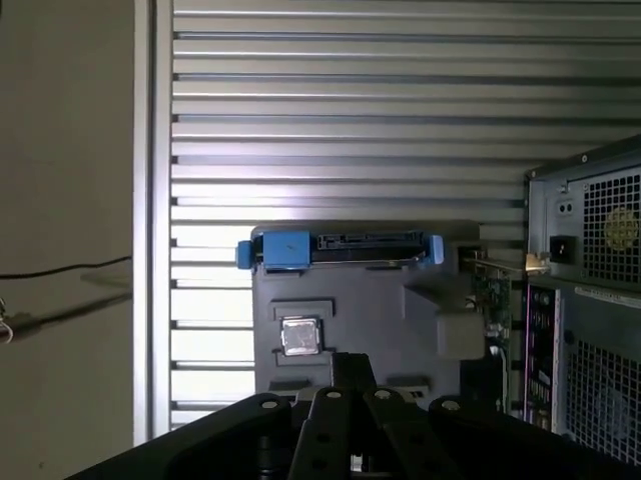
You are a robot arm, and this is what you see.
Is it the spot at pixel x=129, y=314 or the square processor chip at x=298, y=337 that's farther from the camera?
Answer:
The spot at pixel x=129, y=314 is the farther one.
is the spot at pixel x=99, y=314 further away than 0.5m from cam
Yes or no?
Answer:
yes
